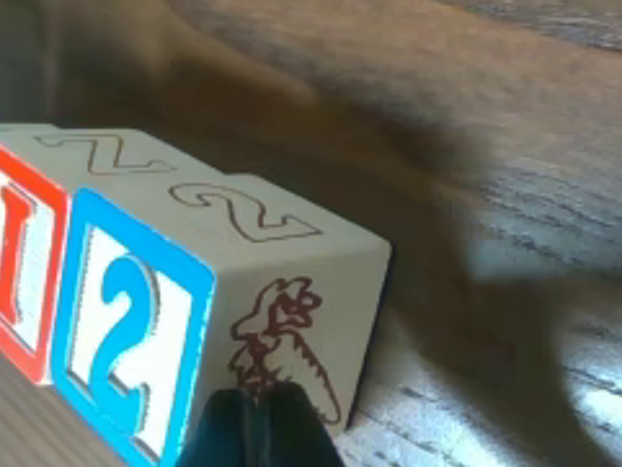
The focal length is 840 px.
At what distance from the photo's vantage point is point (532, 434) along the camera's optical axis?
0.329 feet

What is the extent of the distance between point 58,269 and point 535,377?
0.204ft

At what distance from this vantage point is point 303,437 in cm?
8.0

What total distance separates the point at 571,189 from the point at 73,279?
0.207 feet

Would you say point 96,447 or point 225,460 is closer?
point 225,460

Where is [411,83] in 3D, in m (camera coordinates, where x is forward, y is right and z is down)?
(0.106, 0.013, -0.019)

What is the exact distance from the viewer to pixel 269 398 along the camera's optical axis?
8.9 cm

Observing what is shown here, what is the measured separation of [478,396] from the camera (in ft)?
0.34

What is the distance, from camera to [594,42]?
0.294ft

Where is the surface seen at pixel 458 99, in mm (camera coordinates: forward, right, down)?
(102, 18, -16)

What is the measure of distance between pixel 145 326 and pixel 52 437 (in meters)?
0.09

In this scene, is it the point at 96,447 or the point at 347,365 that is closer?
the point at 347,365

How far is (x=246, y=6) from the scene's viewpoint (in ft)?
0.41

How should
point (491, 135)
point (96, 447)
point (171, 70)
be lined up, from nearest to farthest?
point (491, 135) → point (171, 70) → point (96, 447)

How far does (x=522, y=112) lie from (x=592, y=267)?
19 millimetres

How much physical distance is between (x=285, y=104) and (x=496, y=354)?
0.05 meters

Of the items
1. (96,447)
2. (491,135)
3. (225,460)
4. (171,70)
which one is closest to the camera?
(225,460)

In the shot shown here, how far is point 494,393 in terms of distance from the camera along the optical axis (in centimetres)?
10.3

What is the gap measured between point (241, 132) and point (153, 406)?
1.81 inches

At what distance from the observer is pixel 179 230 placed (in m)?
0.10

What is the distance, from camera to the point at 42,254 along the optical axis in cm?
11.5

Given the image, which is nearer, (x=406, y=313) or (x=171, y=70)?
(x=406, y=313)

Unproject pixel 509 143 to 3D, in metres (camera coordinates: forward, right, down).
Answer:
(0.098, 0.023, -0.011)
